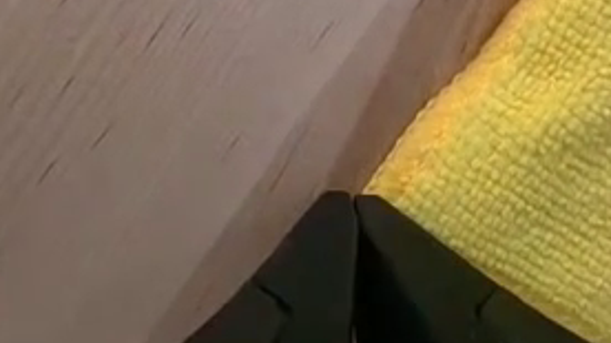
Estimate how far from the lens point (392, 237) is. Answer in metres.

0.087

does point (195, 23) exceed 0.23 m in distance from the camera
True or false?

False

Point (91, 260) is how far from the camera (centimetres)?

10.3

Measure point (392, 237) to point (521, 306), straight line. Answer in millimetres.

20

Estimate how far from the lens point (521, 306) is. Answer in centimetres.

7.1

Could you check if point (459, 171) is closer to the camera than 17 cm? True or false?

True

